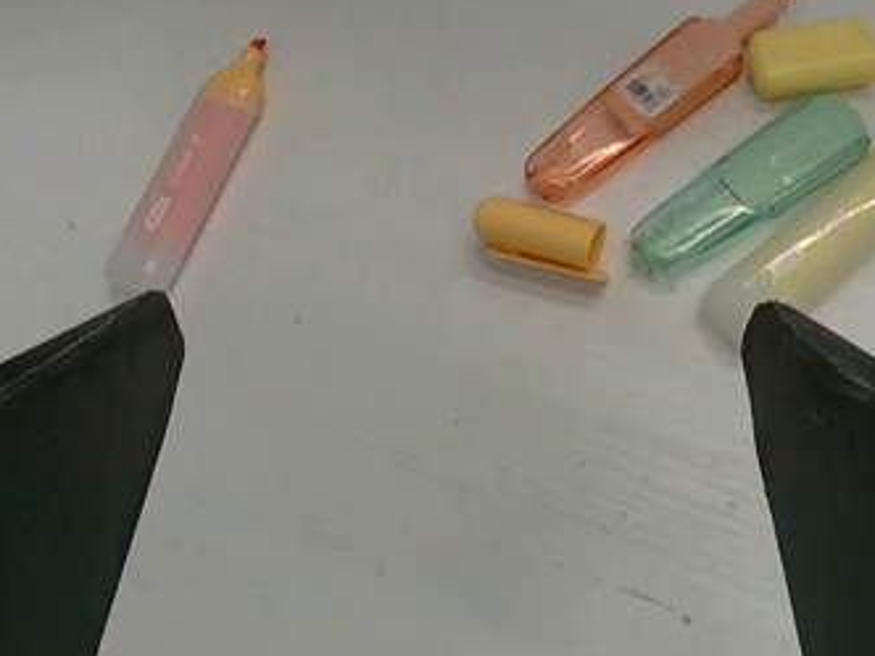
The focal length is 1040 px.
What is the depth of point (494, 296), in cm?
33.8
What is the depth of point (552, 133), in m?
0.360
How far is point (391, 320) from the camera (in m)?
0.341
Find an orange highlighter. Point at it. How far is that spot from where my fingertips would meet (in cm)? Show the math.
Where the fingertips would meet: at (457, 328), depth ~ 14.9 cm
Orange highlighter: at (691, 64), depth ~ 34.8 cm
Ahead = object depth - fingertip depth = 34.8 - 14.9 = 19.9 cm
Right of the fingertips ~ 7.0 cm
Down from the fingertips ~ -6.7 cm
Distance = sqrt(ahead**2 + right**2 + down**2) = sqrt(19.9**2 + 7.0**2 + (-6.7)**2) = 22.1 cm
